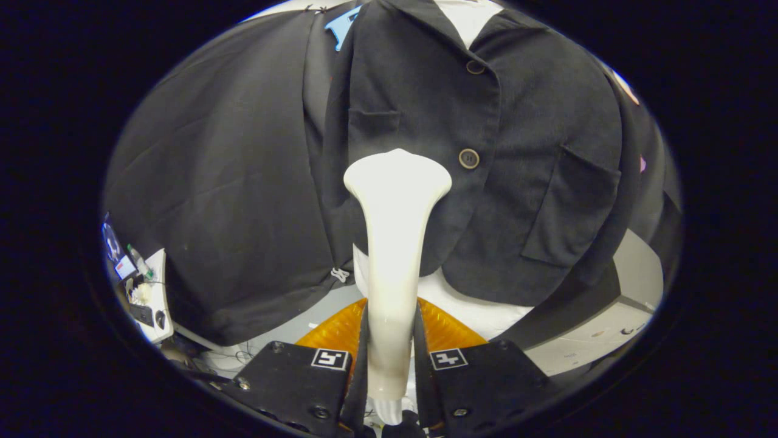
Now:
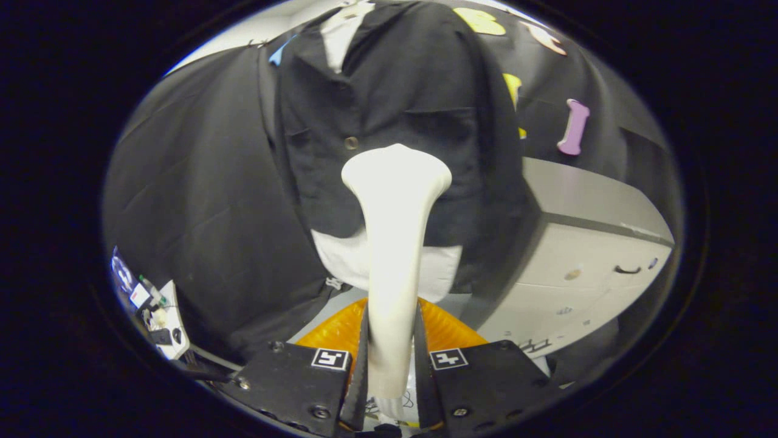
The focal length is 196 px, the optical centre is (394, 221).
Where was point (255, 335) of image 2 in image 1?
[243, 316]
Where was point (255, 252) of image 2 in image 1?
[262, 233]
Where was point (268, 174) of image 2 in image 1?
[295, 149]
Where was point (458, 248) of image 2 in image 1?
[531, 306]
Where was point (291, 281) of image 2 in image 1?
[294, 267]
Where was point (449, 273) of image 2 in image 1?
[507, 324]
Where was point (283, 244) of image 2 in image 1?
[295, 227]
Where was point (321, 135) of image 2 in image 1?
[417, 129]
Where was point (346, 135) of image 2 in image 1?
[462, 143]
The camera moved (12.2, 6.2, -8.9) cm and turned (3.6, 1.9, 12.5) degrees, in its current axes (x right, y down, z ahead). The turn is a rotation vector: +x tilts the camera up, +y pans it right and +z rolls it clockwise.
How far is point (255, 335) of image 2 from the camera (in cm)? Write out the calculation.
Match in image 1: (243, 316)
Lens distortion: too large to triangulate
Depth by eye ≈ 85.6 cm
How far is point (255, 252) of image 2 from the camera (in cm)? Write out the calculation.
Match in image 1: (262, 233)
Lens distortion: too large to triangulate
Depth by eye ≈ 87.9 cm
